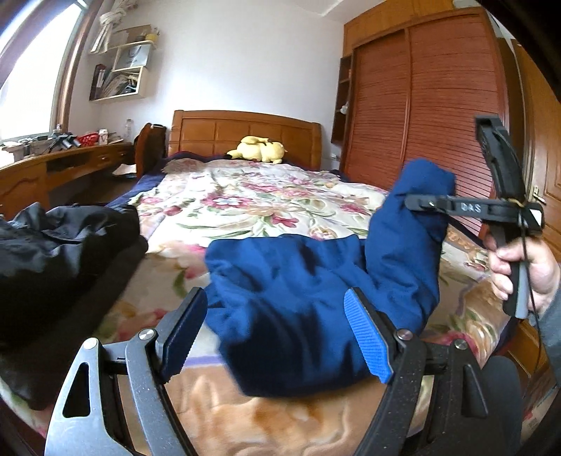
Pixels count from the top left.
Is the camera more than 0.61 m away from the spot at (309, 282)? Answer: no
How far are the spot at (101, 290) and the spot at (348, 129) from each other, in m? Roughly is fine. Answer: 2.00
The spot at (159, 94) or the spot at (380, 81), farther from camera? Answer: spot at (159, 94)
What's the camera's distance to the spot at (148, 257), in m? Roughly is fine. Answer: 0.37
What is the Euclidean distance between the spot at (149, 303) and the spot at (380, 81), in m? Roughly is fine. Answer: 1.90
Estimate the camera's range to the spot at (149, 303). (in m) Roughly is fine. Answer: 0.26
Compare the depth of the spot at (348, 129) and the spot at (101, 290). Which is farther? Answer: spot at (348, 129)
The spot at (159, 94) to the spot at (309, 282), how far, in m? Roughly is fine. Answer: 2.07
